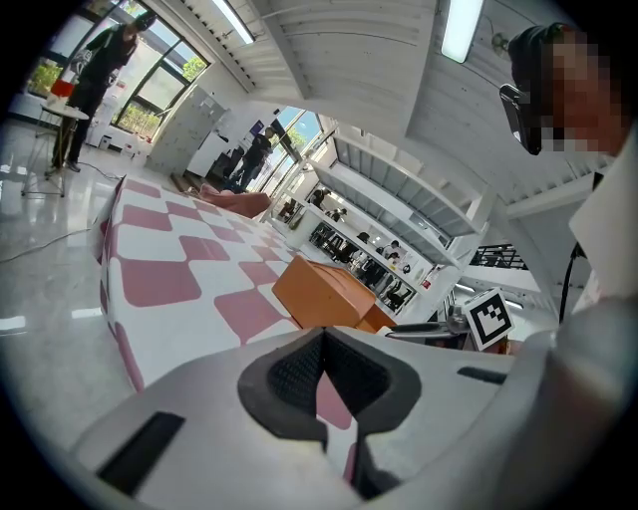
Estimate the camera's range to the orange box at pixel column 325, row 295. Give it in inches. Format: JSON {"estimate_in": 8.3}
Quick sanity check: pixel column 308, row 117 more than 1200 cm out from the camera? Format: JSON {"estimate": false}
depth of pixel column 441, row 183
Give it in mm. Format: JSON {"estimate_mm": 4683}
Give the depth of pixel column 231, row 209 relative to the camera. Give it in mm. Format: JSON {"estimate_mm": 1365}
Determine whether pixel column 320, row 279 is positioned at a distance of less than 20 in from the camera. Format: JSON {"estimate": true}
